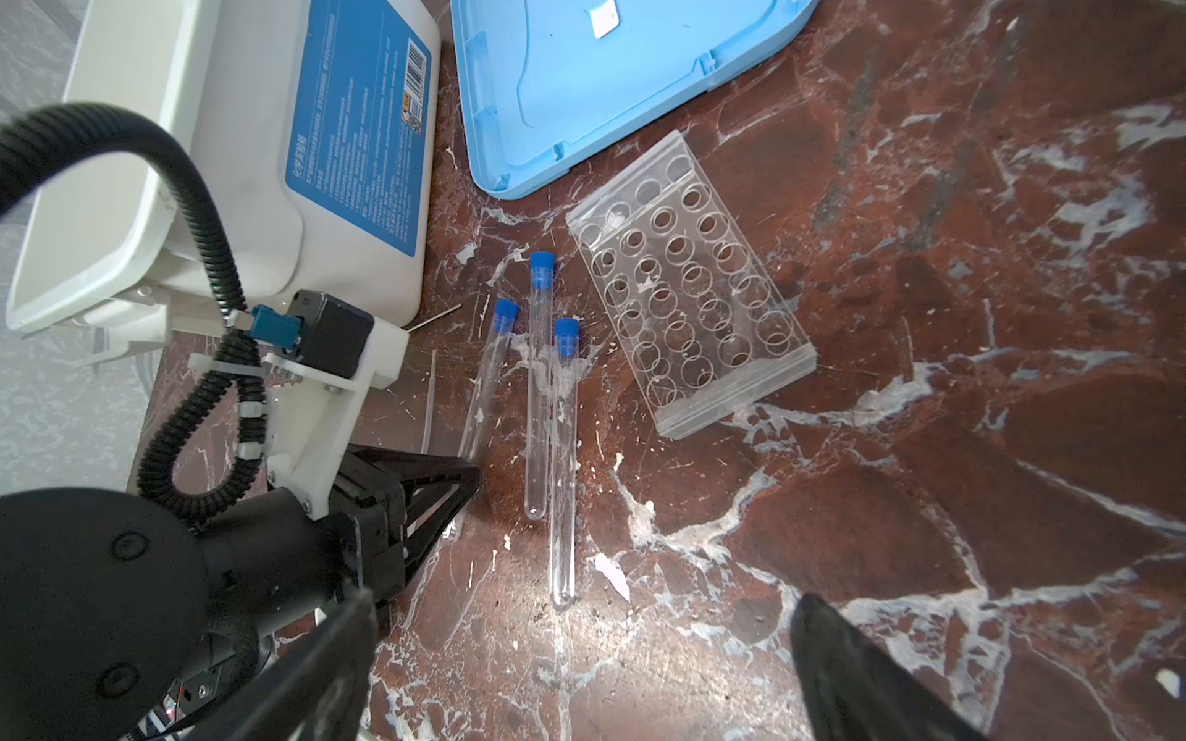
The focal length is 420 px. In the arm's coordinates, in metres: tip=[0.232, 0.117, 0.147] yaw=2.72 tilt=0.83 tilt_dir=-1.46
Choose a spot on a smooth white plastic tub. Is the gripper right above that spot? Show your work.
Smooth white plastic tub: at (223, 162)
Going straight down, the gripper lands at: (704, 534)
Gap right in the picture: about -0.197 m
Gap up in the picture: about 0.175 m
Picture right, in the arm's axes = (cos(yaw), sin(yaw)) = (cos(2.72), sin(2.72)) = (-0.912, 0.409)
Picture up, in the arm's axes = (-sin(yaw), cos(yaw)) = (-0.409, -0.912)
Move = gap right * picture right + gap up * picture up = -0.197 * (-0.912, 0.409) + 0.175 * (-0.409, -0.912) = (0.108, -0.240) m
Target = tip + move = (0.232, 0.117) + (0.108, -0.240) = (0.340, -0.123) m
Distance to move = sqrt(0.108^2 + (-0.240)^2) = 0.263 m
Lined up (within 0.02 m)? 0.263 >= 0.02, so no
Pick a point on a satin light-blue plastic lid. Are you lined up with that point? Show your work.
Satin light-blue plastic lid: at (609, 84)
Going straight down, the gripper lands at: (704, 534)
Gap right in the picture: about -0.043 m
Gap up in the picture: about 0.272 m
Picture right, in the arm's axes = (cos(yaw), sin(yaw)) = (cos(2.72), sin(2.72)) = (-0.912, 0.409)
Picture up, in the arm's axes = (-sin(yaw), cos(yaw)) = (-0.409, -0.912)
Move = gap right * picture right + gap up * picture up = -0.043 * (-0.912, 0.409) + 0.272 * (-0.409, -0.912) = (-0.072, -0.266) m
Target = tip + move = (0.232, 0.117) + (-0.072, -0.266) = (0.160, -0.149) m
Distance to move = sqrt((-0.072)^2 + (-0.266)^2) = 0.276 m
Lined up (within 0.02 m)? 0.276 >= 0.02, so no
